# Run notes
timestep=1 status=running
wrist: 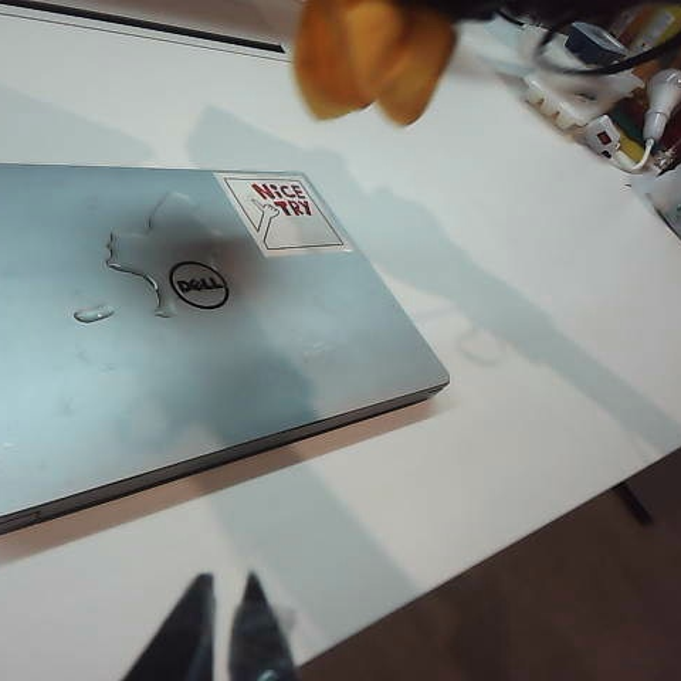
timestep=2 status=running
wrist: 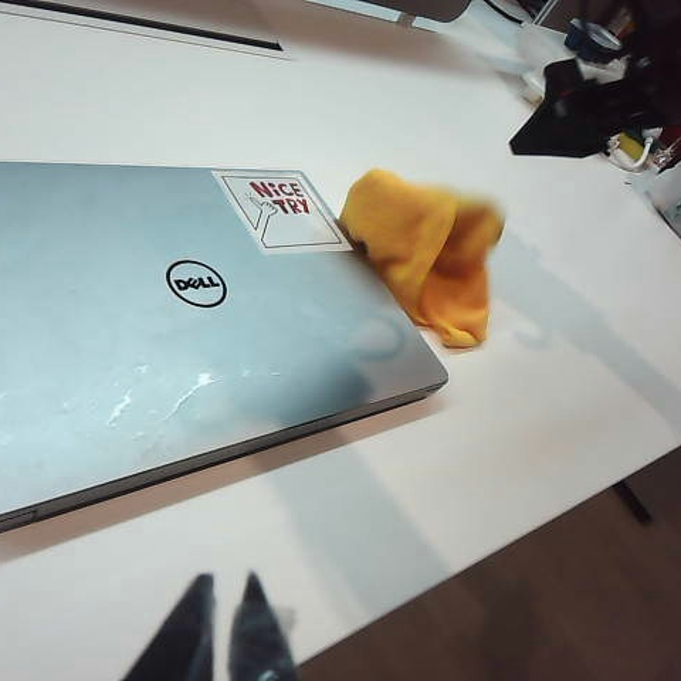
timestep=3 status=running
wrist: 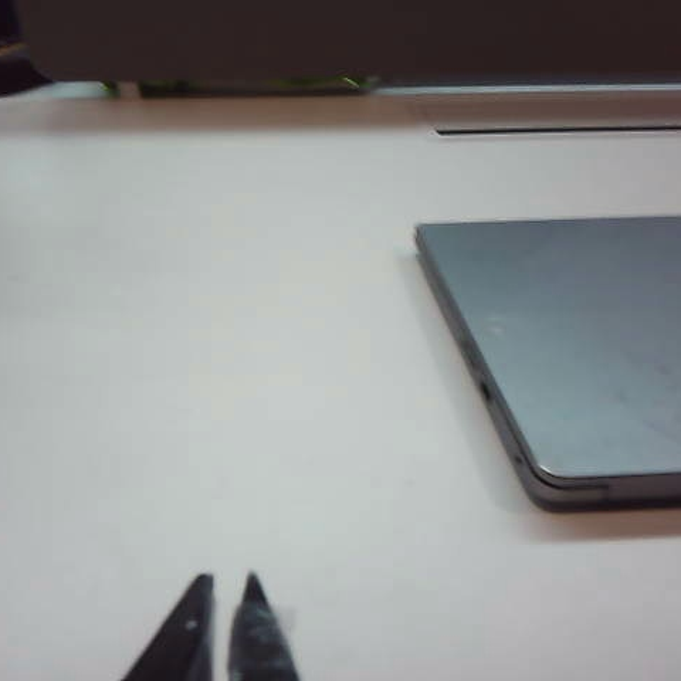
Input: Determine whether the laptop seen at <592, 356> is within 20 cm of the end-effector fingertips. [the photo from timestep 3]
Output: No.
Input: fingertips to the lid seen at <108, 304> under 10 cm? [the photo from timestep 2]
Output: No.
